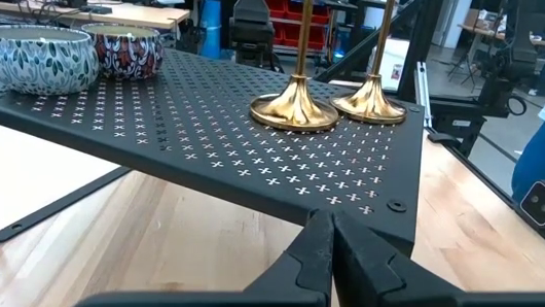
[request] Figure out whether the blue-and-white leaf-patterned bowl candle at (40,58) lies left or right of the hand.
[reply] left
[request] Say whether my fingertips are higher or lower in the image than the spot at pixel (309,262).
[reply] higher
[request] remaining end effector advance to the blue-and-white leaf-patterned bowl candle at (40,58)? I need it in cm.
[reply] 12.3
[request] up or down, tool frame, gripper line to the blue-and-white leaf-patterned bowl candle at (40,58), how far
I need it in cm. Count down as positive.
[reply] -5.1
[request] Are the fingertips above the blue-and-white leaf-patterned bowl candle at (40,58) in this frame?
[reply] no
